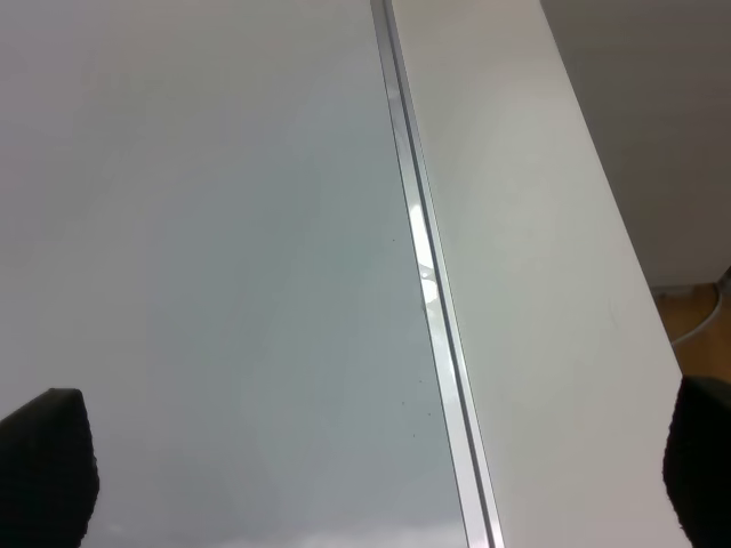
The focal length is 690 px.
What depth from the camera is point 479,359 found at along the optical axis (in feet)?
1.324

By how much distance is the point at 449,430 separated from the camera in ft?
1.232

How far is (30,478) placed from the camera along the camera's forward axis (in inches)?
3.83

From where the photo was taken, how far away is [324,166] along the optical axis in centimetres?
48.5

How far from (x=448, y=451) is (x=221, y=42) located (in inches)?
14.56

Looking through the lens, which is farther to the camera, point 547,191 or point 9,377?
point 547,191

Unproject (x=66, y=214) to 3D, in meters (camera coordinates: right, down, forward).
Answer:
(-0.189, -0.038, 0.441)

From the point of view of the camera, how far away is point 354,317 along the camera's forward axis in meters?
0.413

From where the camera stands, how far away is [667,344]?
0.420 metres

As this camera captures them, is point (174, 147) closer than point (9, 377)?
No

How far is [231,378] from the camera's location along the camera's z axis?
0.383m

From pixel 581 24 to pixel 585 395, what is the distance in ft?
2.042

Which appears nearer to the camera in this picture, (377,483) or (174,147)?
(377,483)

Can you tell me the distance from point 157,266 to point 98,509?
0.147m

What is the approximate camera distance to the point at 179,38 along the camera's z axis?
0.553 metres

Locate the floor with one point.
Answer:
(698, 309)

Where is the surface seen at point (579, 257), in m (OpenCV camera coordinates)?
(0.138, -0.011, 0.457)

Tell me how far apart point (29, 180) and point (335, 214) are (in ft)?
0.650
